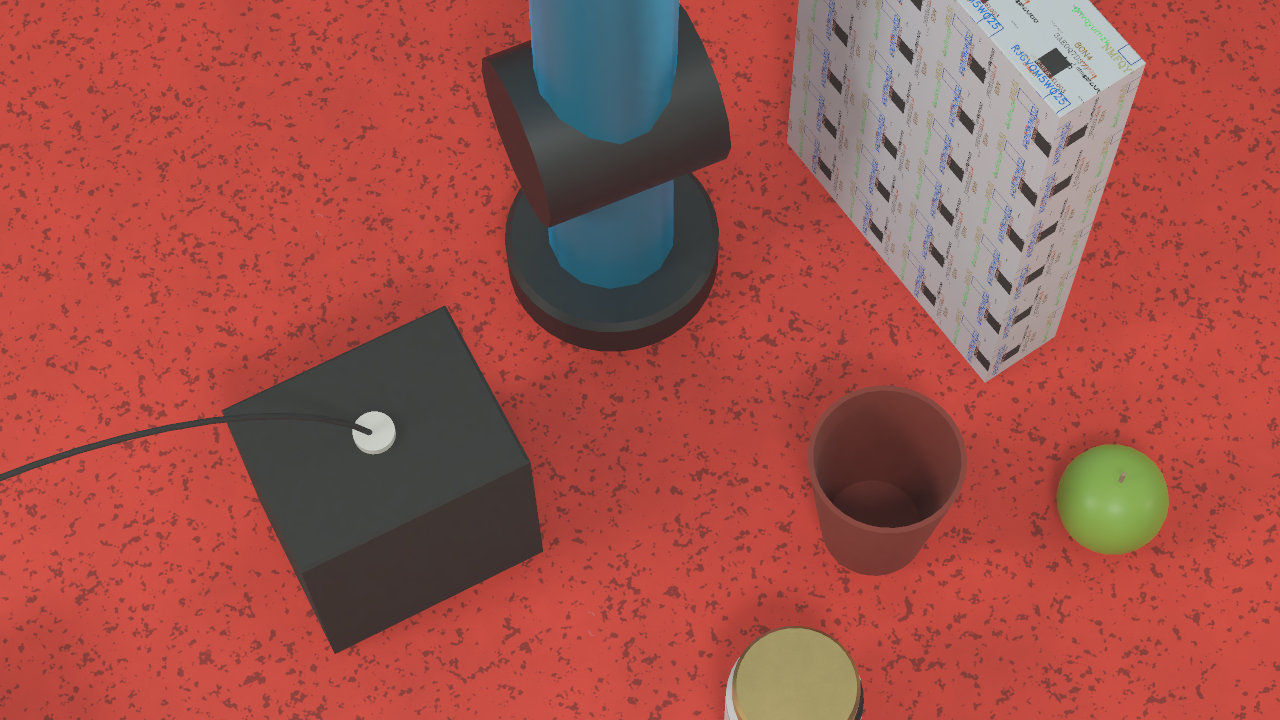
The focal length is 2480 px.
By my estimate, the box at (966, 149) is 1.27 m from the camera.
The photo places the cup at (883, 475) at a depth of 1.40 m.
The spot at (714, 159) is at a depth of 1.31 m.
In this image, the depth of the spot at (326, 50) is roughly 1.54 m.
The spot at (954, 334) lies at roughly 1.44 m from the camera.
The range from the camera to the spot at (861, 208) is 1.46 m.
The distance from the camera to the spot at (515, 238) is 1.44 m.
